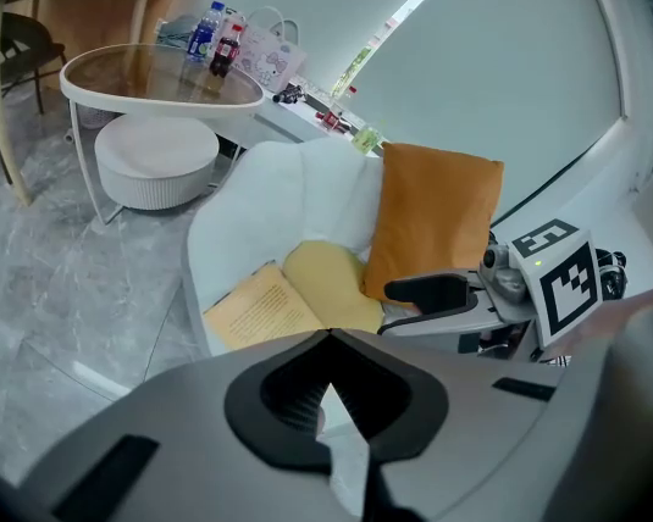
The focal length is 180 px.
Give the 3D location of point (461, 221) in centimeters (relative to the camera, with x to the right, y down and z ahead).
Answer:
(37.5, -10.4, 43.5)

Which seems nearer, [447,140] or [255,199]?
[255,199]

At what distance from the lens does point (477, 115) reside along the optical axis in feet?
2.261

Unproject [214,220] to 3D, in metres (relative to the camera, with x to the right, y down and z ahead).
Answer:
(-0.217, -0.076, 0.317)

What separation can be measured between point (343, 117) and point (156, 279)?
1.095m

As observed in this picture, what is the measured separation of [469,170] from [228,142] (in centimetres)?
101.6

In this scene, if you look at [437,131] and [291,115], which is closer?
[291,115]

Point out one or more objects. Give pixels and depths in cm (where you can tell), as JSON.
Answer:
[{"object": "orange cushion", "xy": [432, 221], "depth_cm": 45.7}, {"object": "round glass table", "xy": [158, 76]}, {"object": "white stool", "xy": [158, 159]}, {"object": "book", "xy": [259, 307], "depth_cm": 32.3}]

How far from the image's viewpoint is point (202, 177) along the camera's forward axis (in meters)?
0.525

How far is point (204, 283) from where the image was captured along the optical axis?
31.1 centimetres

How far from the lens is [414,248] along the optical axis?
1.589ft

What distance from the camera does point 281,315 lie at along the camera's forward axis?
1.148 feet

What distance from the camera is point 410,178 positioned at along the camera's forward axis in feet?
1.539

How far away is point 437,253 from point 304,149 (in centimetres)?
47.1

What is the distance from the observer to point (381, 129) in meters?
0.851

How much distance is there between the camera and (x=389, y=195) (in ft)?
1.684

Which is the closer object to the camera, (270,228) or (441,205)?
(270,228)

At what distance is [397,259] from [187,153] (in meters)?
0.759
